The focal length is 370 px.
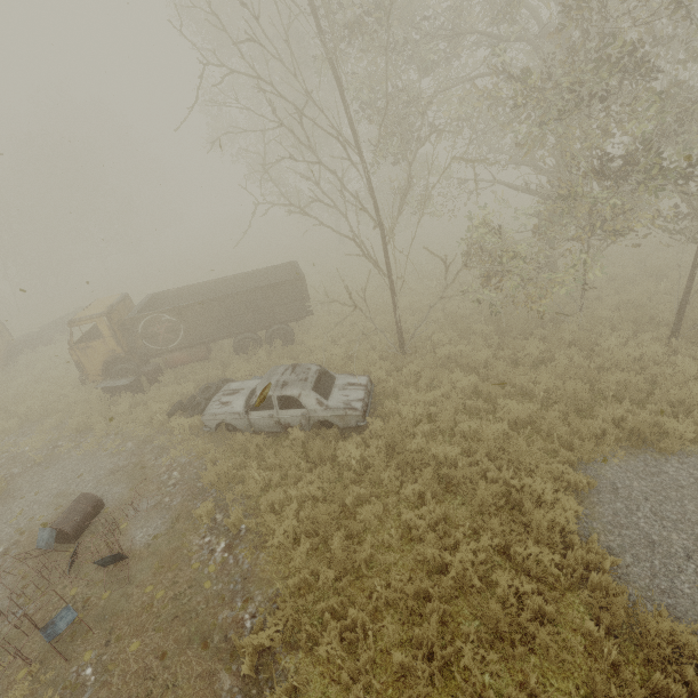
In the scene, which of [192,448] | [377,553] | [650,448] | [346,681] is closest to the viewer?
[346,681]

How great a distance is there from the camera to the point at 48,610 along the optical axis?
6.19 meters

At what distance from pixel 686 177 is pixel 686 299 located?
121 inches

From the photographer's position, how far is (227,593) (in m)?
5.90

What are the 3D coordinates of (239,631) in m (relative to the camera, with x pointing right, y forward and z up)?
(-1.62, 5.37, -4.19)

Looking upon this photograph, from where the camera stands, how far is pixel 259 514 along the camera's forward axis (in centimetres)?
719

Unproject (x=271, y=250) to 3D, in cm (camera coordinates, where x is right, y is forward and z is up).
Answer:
(-644, 3050, 813)

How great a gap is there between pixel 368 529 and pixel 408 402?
3484 mm

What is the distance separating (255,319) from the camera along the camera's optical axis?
1292cm

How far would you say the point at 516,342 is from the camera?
421 inches

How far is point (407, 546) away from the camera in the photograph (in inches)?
239

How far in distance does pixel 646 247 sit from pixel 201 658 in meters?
20.1

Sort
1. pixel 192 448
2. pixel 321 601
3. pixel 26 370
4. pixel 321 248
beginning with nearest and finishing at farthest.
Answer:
pixel 321 601 < pixel 192 448 < pixel 26 370 < pixel 321 248

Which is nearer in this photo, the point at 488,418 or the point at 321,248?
the point at 488,418

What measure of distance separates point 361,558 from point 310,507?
1.53 metres

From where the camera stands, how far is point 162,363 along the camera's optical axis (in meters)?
13.4

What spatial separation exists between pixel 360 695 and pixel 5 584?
22.9 feet

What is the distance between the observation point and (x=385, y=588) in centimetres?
553

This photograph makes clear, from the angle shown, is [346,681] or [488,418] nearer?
[346,681]

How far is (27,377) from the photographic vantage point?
15.3m

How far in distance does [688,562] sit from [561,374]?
14.9ft

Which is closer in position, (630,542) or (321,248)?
(630,542)

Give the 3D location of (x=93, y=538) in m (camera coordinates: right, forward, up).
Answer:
(-4.69, 6.68, -3.49)
